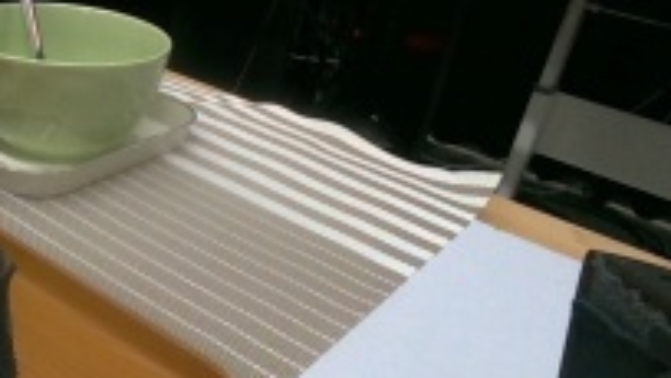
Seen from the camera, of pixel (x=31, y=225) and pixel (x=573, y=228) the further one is pixel (x=573, y=228).
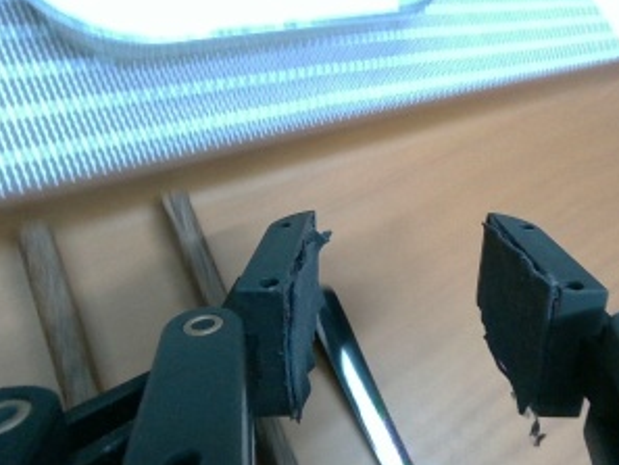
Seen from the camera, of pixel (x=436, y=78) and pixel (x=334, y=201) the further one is pixel (x=436, y=78).
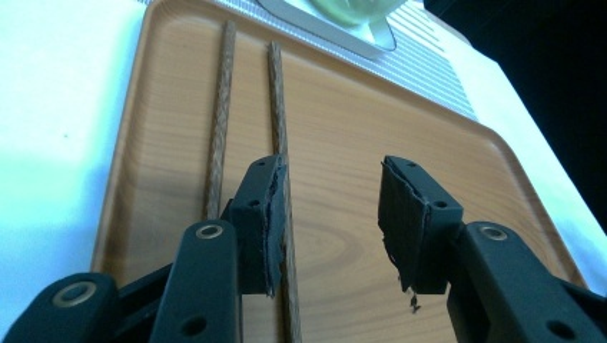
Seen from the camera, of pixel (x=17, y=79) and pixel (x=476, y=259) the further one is pixel (x=17, y=79).
